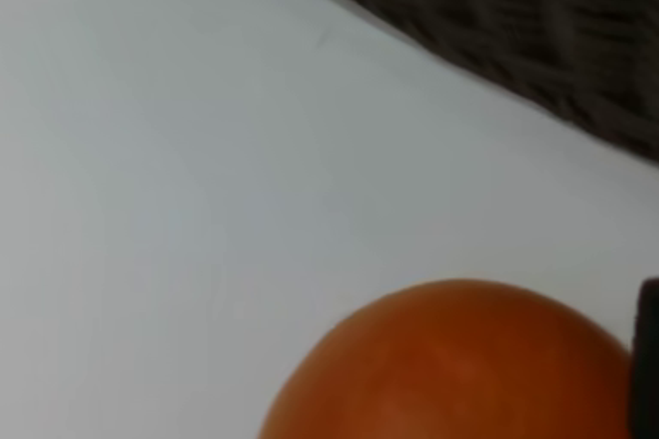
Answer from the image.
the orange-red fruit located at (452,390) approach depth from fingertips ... 0.5 in
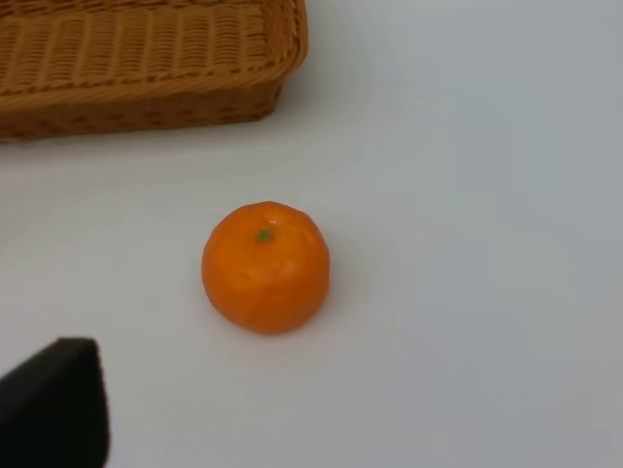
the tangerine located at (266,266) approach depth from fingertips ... 9.5 in
